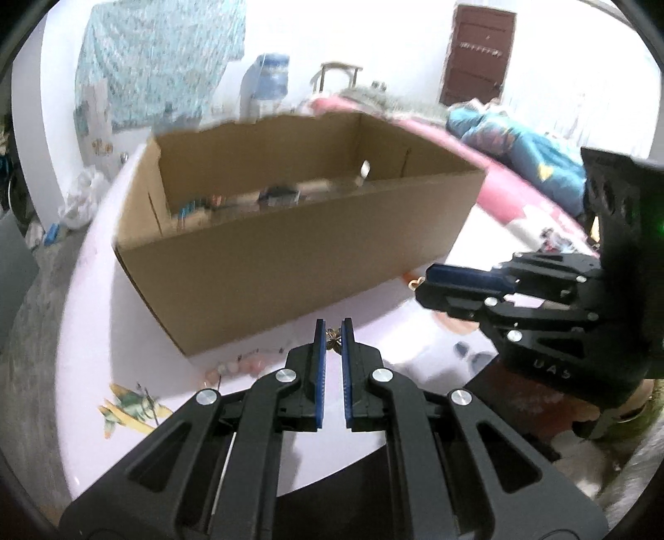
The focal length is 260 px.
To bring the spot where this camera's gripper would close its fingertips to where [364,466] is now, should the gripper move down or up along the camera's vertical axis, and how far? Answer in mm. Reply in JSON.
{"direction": "down", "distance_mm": 98}

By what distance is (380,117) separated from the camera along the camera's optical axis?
306 millimetres

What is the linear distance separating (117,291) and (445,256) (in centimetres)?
36.6

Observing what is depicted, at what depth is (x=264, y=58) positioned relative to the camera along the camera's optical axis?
1.309 meters

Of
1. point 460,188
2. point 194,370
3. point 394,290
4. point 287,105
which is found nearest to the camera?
point 194,370

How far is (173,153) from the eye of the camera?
0.234 metres

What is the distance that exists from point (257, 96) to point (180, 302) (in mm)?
1973

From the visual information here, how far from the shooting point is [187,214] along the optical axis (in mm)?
280

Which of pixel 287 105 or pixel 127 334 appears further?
pixel 287 105

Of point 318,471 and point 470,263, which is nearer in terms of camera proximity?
point 318,471

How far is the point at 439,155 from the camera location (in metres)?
0.250

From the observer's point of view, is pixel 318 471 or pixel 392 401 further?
pixel 318 471

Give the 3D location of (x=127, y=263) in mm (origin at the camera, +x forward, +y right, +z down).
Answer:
(92, -99, 0)

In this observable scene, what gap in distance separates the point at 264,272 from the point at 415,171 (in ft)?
0.764

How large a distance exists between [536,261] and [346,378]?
0.151 meters

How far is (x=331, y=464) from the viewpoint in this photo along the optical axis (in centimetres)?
12.6

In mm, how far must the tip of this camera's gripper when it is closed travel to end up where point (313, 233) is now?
55

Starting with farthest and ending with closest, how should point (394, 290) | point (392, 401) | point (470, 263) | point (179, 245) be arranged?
point (470, 263)
point (394, 290)
point (179, 245)
point (392, 401)

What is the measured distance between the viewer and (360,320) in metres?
0.209

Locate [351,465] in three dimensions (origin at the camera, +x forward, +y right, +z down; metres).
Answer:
(0.127, 0.011, 0.130)

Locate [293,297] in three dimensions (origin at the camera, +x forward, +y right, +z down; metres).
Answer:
(0.179, -0.029, 0.023)

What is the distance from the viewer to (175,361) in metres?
0.158

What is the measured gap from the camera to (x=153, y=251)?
0.097 meters

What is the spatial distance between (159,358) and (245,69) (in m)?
2.087

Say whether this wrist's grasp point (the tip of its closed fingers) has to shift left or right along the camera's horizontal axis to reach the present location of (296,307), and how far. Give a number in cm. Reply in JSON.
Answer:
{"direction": "left", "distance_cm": 2.8}

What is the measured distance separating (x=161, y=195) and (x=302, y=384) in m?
0.266

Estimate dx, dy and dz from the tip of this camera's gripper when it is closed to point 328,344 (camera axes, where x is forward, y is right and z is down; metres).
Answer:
(0.055, -0.004, 0.025)
